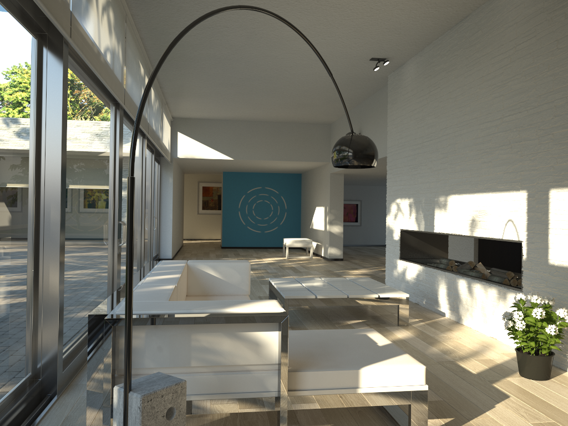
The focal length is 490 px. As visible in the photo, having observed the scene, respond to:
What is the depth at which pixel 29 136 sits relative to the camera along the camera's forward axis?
2707 millimetres

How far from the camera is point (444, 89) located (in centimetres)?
532

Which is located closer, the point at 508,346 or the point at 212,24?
the point at 508,346

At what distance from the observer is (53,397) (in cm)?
285

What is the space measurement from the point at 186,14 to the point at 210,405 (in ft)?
13.0

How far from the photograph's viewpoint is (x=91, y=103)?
12.2ft

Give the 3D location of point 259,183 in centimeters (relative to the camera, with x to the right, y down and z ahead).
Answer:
(-71, -66, 1419)

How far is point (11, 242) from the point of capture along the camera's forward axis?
8.16ft

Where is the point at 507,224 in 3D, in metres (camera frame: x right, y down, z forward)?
(1.89, 0.15, 4.15)

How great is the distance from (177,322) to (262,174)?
12.2 m

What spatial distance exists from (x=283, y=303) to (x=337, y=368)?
7.78 ft

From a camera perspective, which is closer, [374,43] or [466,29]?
[466,29]

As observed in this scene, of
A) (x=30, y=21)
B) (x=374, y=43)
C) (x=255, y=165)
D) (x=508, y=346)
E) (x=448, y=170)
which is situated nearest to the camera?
(x=30, y=21)

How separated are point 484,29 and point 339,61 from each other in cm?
216

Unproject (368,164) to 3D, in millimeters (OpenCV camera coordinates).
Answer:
(489, -246, 2862)

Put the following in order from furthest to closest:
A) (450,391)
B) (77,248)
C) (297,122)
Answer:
(297,122) > (77,248) > (450,391)

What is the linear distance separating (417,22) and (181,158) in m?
6.63

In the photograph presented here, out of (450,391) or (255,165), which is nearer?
(450,391)

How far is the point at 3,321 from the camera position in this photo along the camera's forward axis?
2400 mm

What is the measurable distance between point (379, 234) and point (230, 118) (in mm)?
7396

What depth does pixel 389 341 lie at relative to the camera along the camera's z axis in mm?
2759

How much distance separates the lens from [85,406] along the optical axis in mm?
2715

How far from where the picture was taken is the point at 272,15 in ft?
7.56
